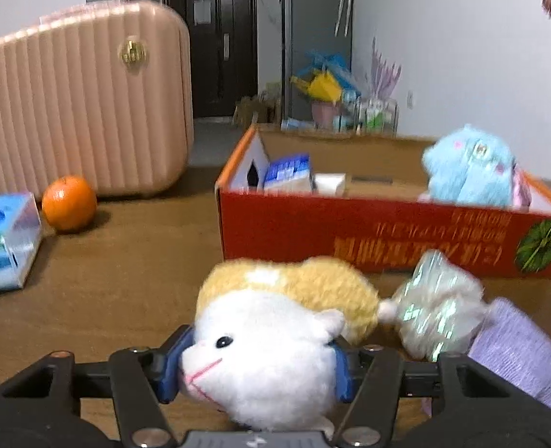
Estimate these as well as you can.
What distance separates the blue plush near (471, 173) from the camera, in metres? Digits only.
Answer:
0.283
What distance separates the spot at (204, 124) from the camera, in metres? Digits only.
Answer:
4.383
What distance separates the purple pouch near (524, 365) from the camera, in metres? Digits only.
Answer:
0.143
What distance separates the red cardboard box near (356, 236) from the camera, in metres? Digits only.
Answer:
0.271
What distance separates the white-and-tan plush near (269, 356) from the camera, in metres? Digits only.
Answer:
0.114
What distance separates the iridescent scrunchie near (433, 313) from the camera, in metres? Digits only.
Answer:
0.184
